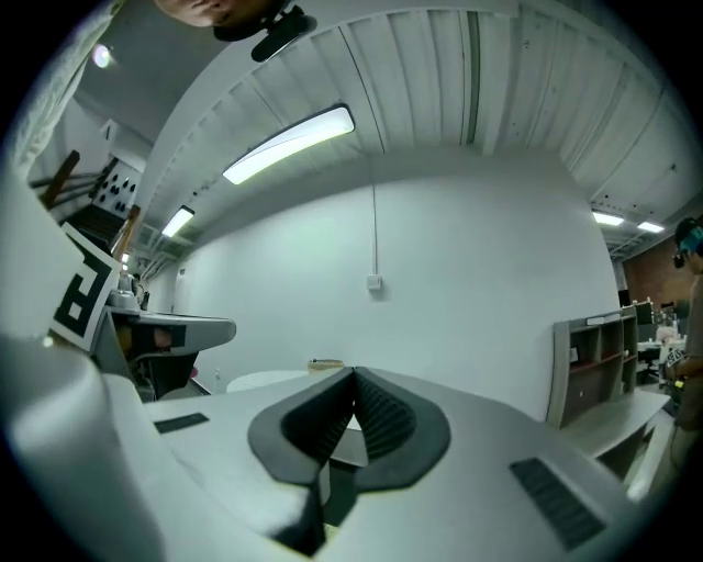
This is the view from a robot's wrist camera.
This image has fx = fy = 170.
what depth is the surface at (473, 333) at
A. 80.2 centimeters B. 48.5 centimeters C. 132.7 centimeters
A.

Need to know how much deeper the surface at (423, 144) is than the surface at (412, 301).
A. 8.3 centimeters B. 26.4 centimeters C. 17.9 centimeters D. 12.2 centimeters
B.

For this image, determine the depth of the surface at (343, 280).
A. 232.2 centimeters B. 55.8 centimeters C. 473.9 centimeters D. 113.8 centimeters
D.

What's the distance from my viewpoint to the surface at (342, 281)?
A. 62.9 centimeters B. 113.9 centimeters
B.

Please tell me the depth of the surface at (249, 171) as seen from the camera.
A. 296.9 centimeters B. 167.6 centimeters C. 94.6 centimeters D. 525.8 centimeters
C.

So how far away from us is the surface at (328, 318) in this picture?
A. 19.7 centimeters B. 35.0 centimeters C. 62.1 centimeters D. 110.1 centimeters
D.

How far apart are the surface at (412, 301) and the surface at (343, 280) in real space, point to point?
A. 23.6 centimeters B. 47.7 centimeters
B.

